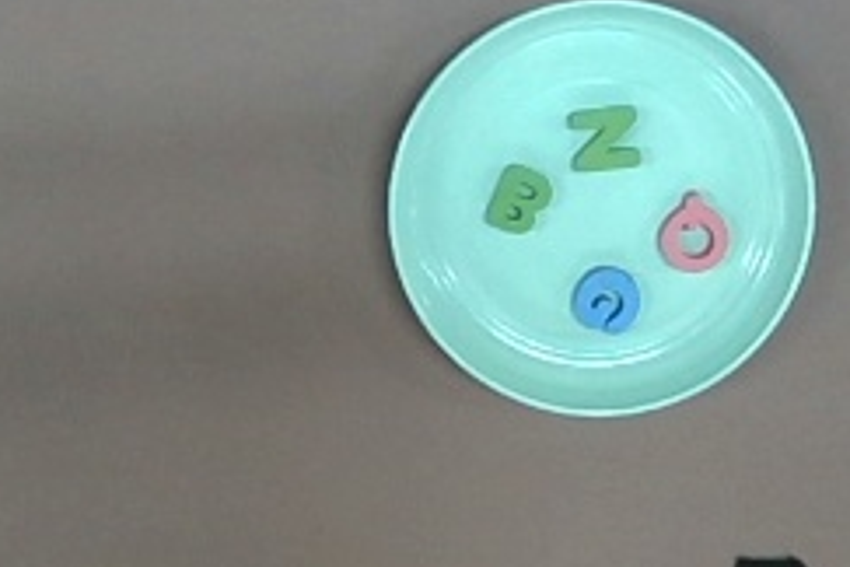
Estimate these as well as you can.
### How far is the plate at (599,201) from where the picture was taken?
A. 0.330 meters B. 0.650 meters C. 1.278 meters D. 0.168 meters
B.

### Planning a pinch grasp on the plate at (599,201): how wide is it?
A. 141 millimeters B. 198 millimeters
B.

